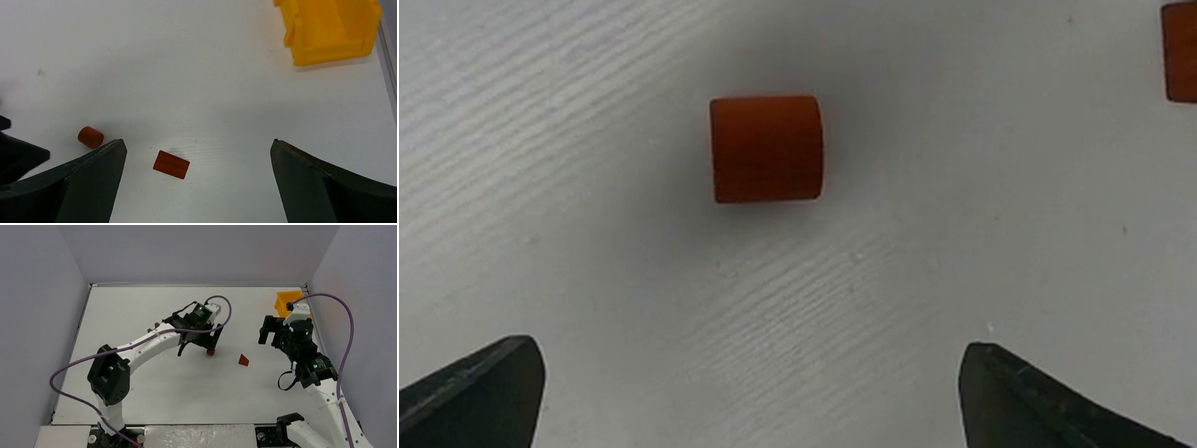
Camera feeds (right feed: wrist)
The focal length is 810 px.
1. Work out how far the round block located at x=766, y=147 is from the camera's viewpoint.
21.6 cm
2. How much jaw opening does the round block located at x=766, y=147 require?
3.0 cm
